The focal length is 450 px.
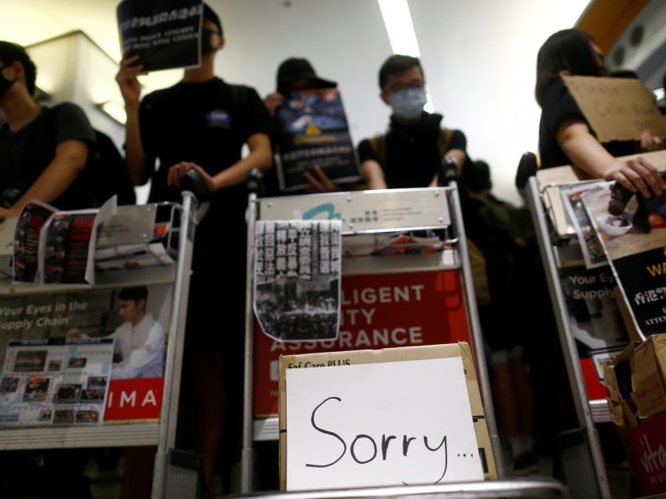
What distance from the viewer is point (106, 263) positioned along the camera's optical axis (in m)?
1.46

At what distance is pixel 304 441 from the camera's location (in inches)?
33.7

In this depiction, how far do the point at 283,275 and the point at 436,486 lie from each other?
83cm

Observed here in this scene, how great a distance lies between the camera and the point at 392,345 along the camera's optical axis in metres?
1.43

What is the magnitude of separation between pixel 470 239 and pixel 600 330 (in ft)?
2.83

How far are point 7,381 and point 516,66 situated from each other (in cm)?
257

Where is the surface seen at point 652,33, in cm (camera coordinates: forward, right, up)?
(221, 153, 104)

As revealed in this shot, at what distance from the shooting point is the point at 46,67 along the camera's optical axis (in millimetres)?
2915

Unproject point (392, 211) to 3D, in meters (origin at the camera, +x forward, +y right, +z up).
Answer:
(1.45, 0.19, 0.12)

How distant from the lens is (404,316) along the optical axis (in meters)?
1.46

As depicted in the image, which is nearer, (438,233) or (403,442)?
(403,442)

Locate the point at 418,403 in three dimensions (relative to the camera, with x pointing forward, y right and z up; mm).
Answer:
(876, 164, -296)

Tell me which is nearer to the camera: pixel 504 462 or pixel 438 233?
pixel 504 462

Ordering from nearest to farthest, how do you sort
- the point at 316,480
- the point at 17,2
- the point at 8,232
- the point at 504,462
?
the point at 316,480, the point at 504,462, the point at 8,232, the point at 17,2

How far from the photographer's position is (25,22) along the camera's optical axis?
2.90 m

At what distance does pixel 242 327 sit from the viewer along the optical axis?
1838 millimetres

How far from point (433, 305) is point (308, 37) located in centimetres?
234

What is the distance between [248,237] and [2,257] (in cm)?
83

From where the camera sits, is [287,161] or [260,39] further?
[260,39]

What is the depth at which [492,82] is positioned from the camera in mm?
2676

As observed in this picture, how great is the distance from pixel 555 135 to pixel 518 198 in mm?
1570

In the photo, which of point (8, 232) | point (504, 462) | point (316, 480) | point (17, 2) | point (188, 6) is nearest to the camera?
point (316, 480)

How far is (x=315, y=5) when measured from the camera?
2903 millimetres
